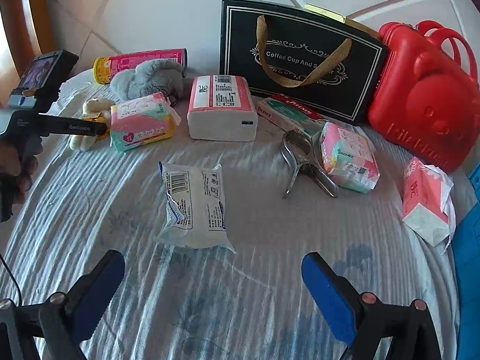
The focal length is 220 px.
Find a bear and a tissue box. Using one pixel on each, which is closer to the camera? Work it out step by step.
Bear: at (93, 108), depth ≈ 29.6 cm
Tissue box: at (222, 112), depth ≈ 25.3 cm
Depths: 25.3 < 29.6
Closer to the camera: tissue box
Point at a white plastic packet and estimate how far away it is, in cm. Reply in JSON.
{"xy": [194, 206], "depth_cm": 19.4}
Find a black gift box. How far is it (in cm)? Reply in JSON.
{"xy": [299, 59], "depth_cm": 28.4}
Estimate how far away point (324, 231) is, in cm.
21.1
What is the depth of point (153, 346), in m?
0.144
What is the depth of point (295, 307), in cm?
16.6
